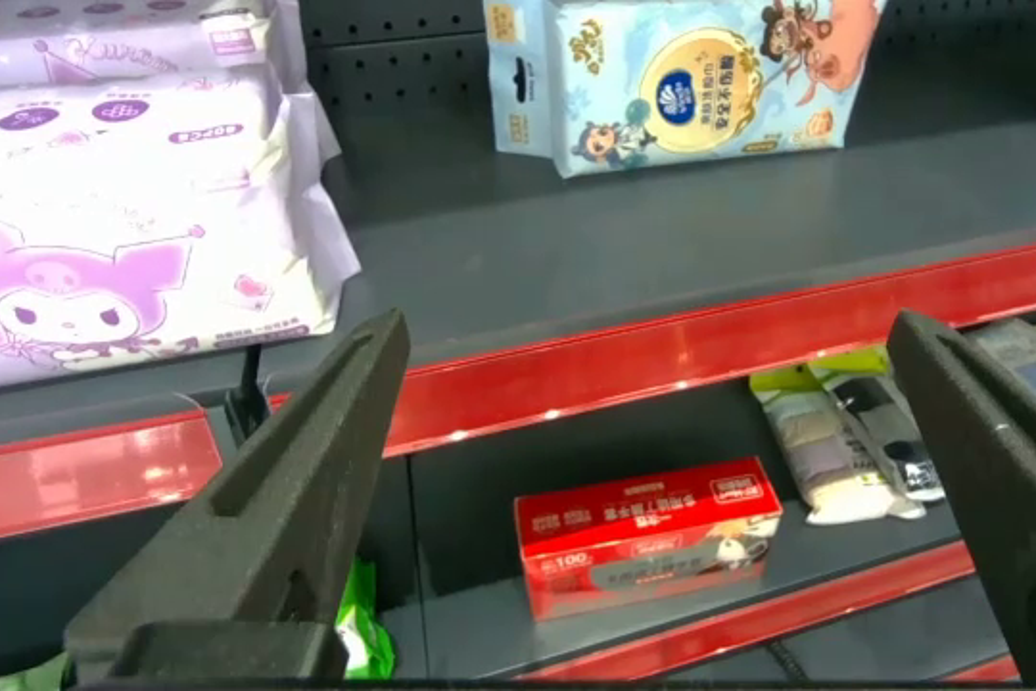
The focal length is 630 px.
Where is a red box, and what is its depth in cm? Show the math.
Pixel: (645, 534)
Edges: (520, 560), (782, 512)
Span in pixels = √((782 − 520)² + (560 − 512)²) = 266 px
Actual span ≈ 23.8 cm
Distance from the camera = focal length × actual span ÷ span in pixels = 630 × 23.8 ÷ 266 = 56.4 cm
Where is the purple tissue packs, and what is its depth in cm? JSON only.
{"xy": [127, 212], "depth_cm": 24.2}
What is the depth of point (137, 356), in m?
0.283
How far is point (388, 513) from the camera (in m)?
0.727
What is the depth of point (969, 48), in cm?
59.6
